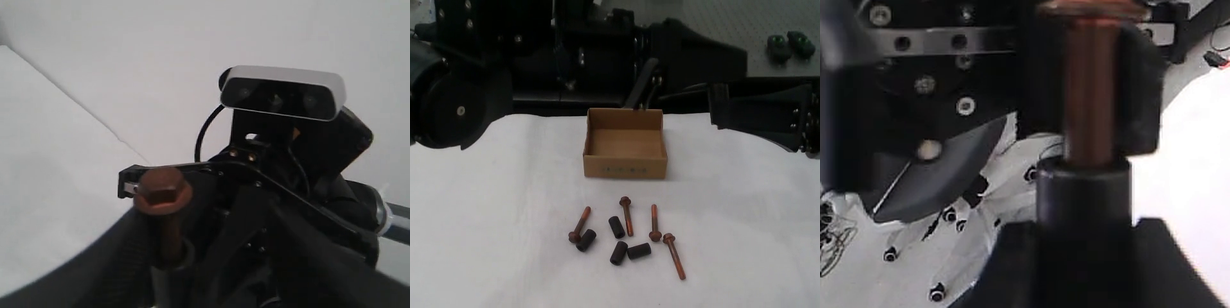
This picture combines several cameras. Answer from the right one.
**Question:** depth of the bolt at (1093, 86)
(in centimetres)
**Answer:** 9.9 centimetres

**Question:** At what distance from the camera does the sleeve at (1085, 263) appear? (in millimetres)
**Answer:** 103 millimetres

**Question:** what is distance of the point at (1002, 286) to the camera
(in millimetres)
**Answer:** 94 millimetres

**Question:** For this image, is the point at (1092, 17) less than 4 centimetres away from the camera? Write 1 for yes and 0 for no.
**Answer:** 0

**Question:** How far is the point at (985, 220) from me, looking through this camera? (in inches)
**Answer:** 98.3 inches

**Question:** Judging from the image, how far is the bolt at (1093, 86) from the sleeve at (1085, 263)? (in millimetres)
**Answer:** 29 millimetres

